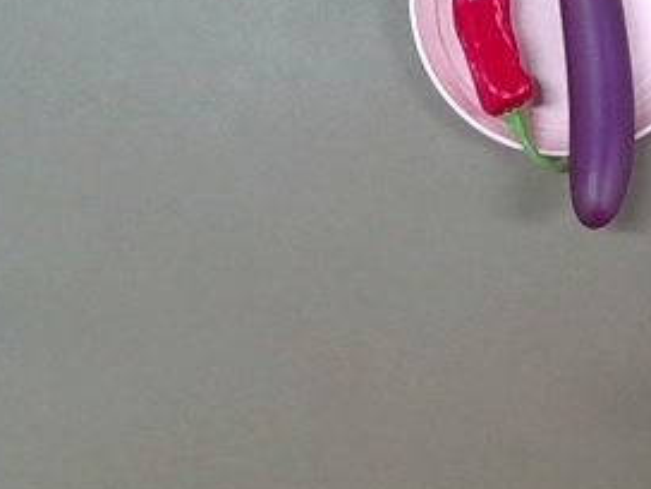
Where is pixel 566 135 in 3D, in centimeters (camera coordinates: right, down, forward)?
(15.7, -7.2, 59.4)

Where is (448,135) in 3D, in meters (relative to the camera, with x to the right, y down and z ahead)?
(0.084, -0.073, 0.621)

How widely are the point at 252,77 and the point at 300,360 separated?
19.8cm

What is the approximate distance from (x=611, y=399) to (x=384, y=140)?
0.774 ft

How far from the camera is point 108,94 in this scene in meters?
0.674

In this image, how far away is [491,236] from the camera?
0.622m

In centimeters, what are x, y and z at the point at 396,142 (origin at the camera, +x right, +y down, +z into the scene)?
(4.9, -6.9, 63.1)

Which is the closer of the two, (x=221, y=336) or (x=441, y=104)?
(x=441, y=104)

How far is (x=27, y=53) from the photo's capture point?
685 mm

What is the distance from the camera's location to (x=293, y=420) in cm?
67.3

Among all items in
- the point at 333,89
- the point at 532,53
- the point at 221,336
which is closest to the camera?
the point at 532,53

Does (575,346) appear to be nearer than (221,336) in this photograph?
Yes

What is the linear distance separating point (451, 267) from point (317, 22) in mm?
187

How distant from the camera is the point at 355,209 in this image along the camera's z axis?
643 mm

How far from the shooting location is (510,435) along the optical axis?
25.03 inches

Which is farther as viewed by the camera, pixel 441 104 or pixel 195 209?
pixel 195 209

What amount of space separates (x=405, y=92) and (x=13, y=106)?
27.6 cm

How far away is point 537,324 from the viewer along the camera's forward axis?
0.622m

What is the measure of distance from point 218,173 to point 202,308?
0.096m

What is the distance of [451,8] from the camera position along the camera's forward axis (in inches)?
23.53

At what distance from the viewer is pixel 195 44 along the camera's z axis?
655mm

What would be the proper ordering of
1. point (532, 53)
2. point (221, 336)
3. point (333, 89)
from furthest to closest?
point (221, 336)
point (333, 89)
point (532, 53)

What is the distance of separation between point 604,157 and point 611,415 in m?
0.192
